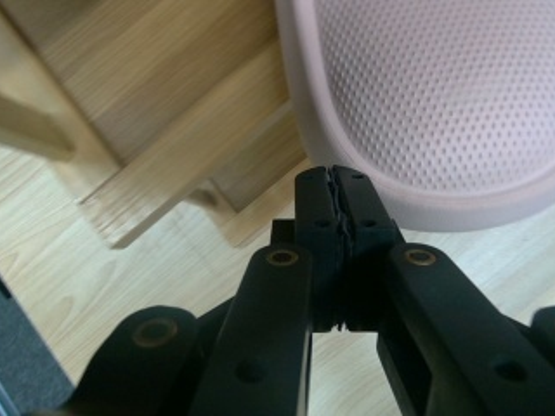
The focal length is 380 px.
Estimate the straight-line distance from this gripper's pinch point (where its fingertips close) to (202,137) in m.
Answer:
0.054

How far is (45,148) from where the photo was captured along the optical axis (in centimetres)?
13.0

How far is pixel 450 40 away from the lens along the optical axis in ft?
0.480

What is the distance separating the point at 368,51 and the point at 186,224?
229mm

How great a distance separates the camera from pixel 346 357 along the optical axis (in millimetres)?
303

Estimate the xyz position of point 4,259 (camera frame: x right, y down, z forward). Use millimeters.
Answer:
(-240, 45, 347)

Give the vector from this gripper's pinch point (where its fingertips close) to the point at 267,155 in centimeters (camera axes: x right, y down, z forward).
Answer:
(-2.0, -4.0, 21.4)

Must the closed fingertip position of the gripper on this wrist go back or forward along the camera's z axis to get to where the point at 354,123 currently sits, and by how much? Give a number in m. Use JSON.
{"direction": "forward", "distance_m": 0.033}

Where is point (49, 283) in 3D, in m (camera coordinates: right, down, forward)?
(-0.198, 0.066, 0.341)

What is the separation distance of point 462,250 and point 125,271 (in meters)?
0.284

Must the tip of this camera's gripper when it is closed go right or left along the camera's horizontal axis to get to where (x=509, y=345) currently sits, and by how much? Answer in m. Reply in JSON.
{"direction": "right", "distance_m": 0.023}

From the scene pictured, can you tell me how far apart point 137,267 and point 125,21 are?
0.756ft

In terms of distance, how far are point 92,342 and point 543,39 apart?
1.227ft

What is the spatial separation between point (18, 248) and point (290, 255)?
35.2 cm

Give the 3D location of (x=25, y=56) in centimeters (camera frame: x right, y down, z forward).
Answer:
(-9.4, -5.7, 14.6)

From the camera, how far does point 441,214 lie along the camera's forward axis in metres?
0.140

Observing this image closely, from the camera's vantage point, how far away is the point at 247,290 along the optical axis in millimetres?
71

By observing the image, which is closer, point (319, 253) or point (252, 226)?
point (319, 253)

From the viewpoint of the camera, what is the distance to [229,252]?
32.3cm

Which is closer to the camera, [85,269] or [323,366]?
[323,366]

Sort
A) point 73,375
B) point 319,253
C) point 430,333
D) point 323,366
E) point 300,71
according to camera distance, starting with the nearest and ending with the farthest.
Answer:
point 430,333 → point 319,253 → point 300,71 → point 323,366 → point 73,375

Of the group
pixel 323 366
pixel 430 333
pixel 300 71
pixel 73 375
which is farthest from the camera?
pixel 73 375

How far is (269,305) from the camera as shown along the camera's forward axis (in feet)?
0.219

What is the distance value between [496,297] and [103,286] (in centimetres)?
33.0

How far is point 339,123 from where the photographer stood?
0.136m

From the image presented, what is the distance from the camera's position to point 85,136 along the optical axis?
0.141 m

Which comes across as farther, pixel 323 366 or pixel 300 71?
pixel 323 366
